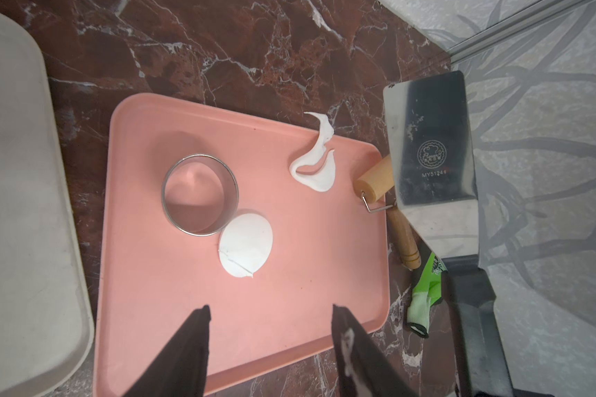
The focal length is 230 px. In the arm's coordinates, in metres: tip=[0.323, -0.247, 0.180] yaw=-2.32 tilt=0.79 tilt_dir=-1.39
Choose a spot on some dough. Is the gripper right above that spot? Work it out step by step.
Dough: pixel (247, 237)
Going straight down, the gripper lands at: (186, 262)
Gap right in the picture ≈ 0.063 m
Gap up in the picture ≈ 0.022 m
Picture right, in the arm's axes = (cos(yaw), sin(yaw)) = (cos(-2.32), sin(-2.32)) = (-0.681, -0.732)
Picture up, in the arm's axes = (-sin(yaw), cos(yaw)) = (0.732, -0.681)
Move = gap right × picture right + gap up × picture up = 0.063 × (-0.681, -0.732) + 0.022 × (0.732, -0.681) = (-0.027, -0.061) m
Goal = tip + move = (0.323, -0.247) + (-0.027, -0.061) = (0.296, -0.308) m
Distance to move = √((-0.027)² + (-0.061)²) = 0.067 m
Lined up (within 0.02 m)? 0.067 ≥ 0.02, so no
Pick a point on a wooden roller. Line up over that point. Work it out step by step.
Wooden roller: pixel (374, 184)
Going straight down, the gripper lands at: (186, 262)
Gap right in the picture ≈ 0.246 m
Gap up in the picture ≈ 0.087 m
Picture right, in the arm's axes = (cos(yaw), sin(yaw)) = (cos(-2.32), sin(-2.32)) = (-0.681, -0.732)
Picture up, in the arm's axes = (-sin(yaw), cos(yaw)) = (0.732, -0.681)
Move = gap right × picture right + gap up × picture up = 0.246 × (-0.681, -0.732) + 0.087 × (0.732, -0.681) = (-0.104, -0.239) m
Goal = tip + move = (0.323, -0.247) + (-0.104, -0.239) = (0.219, -0.486) m
Distance to move = √((-0.104)² + (-0.239)²) = 0.261 m
Lined up before moving (within 0.02 m)? 0.261 ≥ 0.02, so no
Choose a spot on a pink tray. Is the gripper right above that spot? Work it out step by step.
Pink tray: pixel (164, 274)
Going straight down, the gripper lands at: (186, 262)
Gap right in the picture ≈ -0.020 m
Gap up in the picture ≈ -0.008 m
Picture right, in the arm's axes = (cos(yaw), sin(yaw)) = (cos(-2.32), sin(-2.32)) = (-0.681, -0.732)
Picture up, in the arm's axes = (-sin(yaw), cos(yaw)) = (0.732, -0.681)
Move = gap right × picture right + gap up × picture up = -0.020 × (-0.681, -0.732) + (-0.008) × (0.732, -0.681) = (0.008, 0.020) m
Goal = tip + move = (0.323, -0.247) + (0.008, 0.020) = (0.331, -0.227) m
Distance to move = √(0.008² + 0.020²) = 0.022 m
Lined up (within 0.02 m)? 0.022 ≥ 0.02, so no
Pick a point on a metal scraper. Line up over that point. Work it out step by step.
Metal scraper: pixel (425, 104)
Going straight down, the gripper lands at: (186, 262)
Gap right in the picture ≈ 0.142 m
Gap up in the picture ≈ 0.121 m
Picture right, in the arm's axes = (cos(yaw), sin(yaw)) = (cos(-2.32), sin(-2.32)) = (-0.681, -0.732)
Picture up, in the arm's axes = (-sin(yaw), cos(yaw)) = (0.732, -0.681)
Move = gap right × picture right + gap up × picture up = 0.142 × (-0.681, -0.732) + 0.121 × (0.732, -0.681) = (-0.008, -0.186) m
Goal = tip + move = (0.323, -0.247) + (-0.008, -0.186) = (0.315, -0.433) m
Distance to move = √((-0.008)² + (-0.186)²) = 0.186 m
Lined up before moving (within 0.02 m)? 0.186 ≥ 0.02, so no
